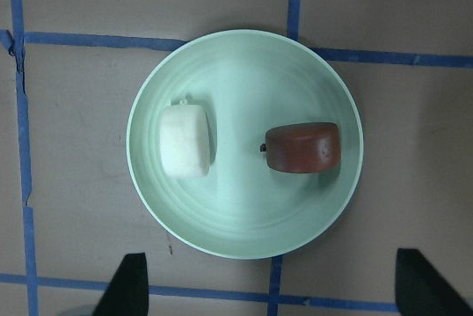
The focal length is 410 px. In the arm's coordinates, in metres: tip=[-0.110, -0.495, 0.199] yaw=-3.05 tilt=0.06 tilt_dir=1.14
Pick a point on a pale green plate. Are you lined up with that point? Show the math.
Pale green plate: pixel (257, 82)
Spot straight below the gripper: (259, 146)
Offset right in the picture ≈ -0.001 m
Offset up in the picture ≈ 0.054 m
Picture right, in the arm's axes = (cos(yaw), sin(yaw)) = (cos(-3.05), sin(-3.05)) = (-0.996, -0.091)
Picture up, in the arm's axes = (-sin(yaw), cos(yaw)) = (0.091, -0.996)
Move = offset right × picture right + offset up × picture up = -0.001 × (-0.996, -0.091) + 0.054 × (0.091, -0.996) = (0.006, -0.054) m
New position = tip + move = (-0.110, -0.495) + (0.006, -0.054) = (-0.104, -0.549) m
Length of the move = √(0.006² + (-0.054)²) = 0.054 m
Lined up (within 0.02 m)? 0.054 ≥ 0.02, so no
